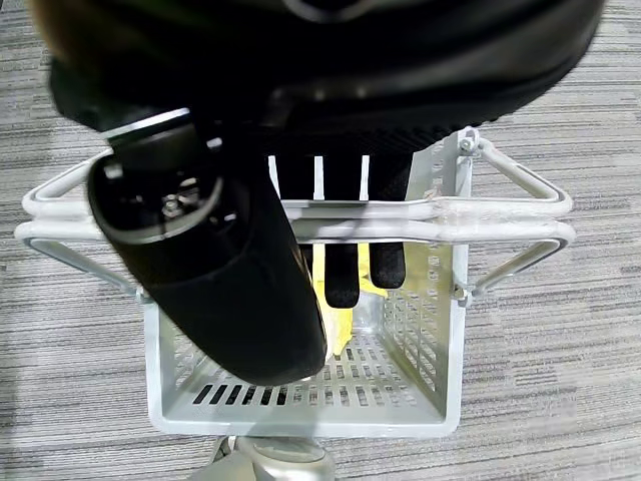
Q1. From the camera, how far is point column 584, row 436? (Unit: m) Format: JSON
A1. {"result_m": 0.558}

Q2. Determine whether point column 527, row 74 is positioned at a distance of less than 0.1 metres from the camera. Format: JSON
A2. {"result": true}

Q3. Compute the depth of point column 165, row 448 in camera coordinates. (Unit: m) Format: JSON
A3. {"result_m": 0.537}

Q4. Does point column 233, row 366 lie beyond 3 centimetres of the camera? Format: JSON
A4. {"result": true}

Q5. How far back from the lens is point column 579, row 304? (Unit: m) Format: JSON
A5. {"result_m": 0.620}

